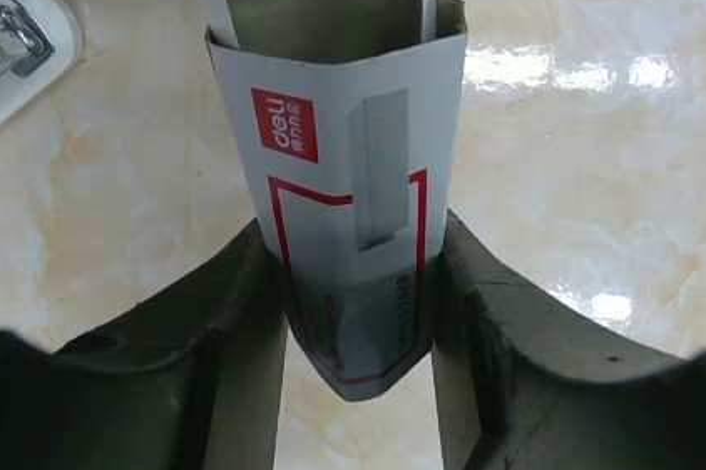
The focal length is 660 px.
Operator: Compute the lateral displacement of the box @ (x=335, y=45) from the center of the fingertips. Measure in cm.
Robot: Left 0.3 centimetres
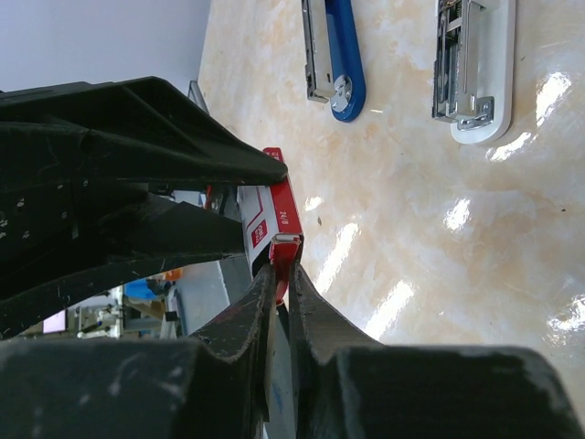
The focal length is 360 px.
Operator: Compute the lateral displacement of the stapler @ (x=473, y=64) from the center of the fingertips. Measure in cm.
Robot: Right 8.8 centimetres
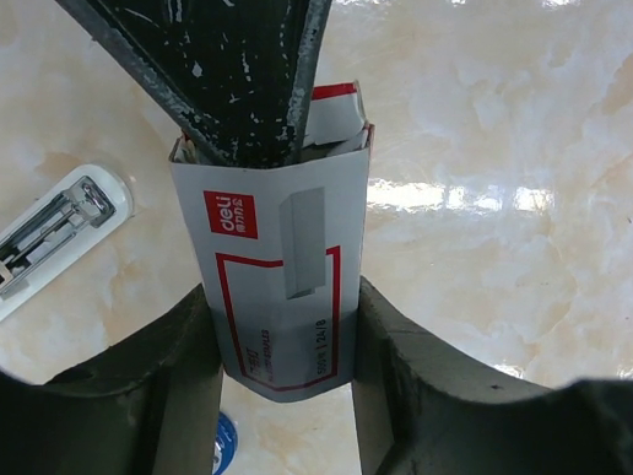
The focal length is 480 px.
Operator: Compute the lateral displacement of the box @ (x=275, y=233) from the center of the fingertips. Measure in cm.
Robot: Left 0.2 centimetres
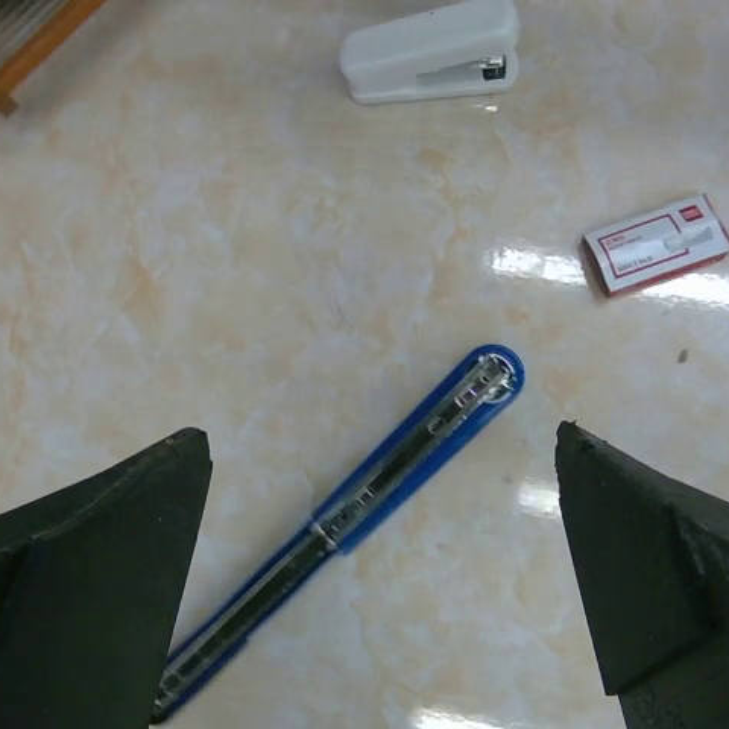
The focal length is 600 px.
Operator: Compute the lateral displacement of the white stapler @ (x=456, y=49) from the center of the fingertips. Measure in cm.
Robot: Right 4.1 centimetres
